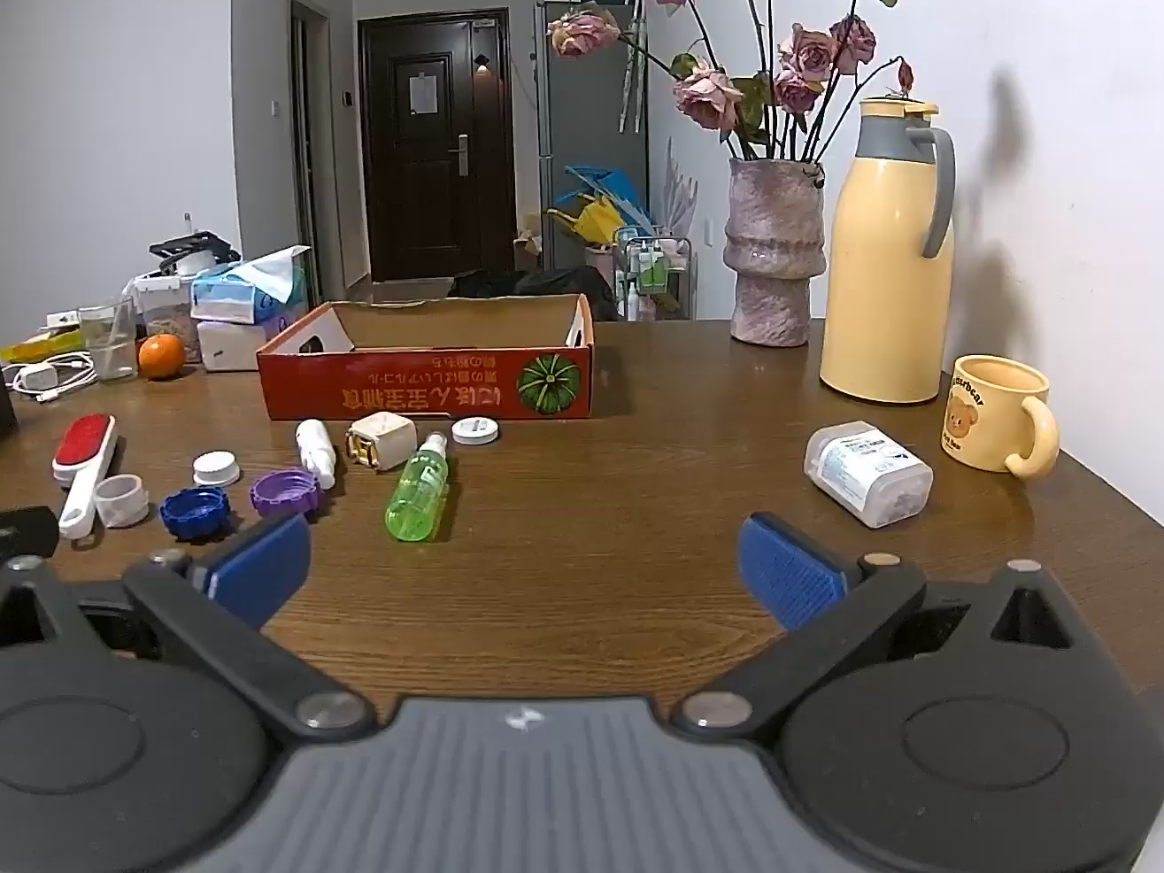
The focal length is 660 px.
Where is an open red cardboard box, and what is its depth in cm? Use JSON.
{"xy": [428, 382], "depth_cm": 61.5}
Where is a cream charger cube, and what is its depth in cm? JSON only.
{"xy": [381, 440], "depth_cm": 52.4}
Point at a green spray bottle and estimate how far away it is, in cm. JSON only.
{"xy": [419, 488], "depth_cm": 44.6}
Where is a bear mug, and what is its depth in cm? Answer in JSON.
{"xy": [999, 425], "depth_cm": 44.6}
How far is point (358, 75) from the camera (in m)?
4.710
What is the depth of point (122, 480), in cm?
46.3
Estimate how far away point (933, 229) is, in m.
0.534
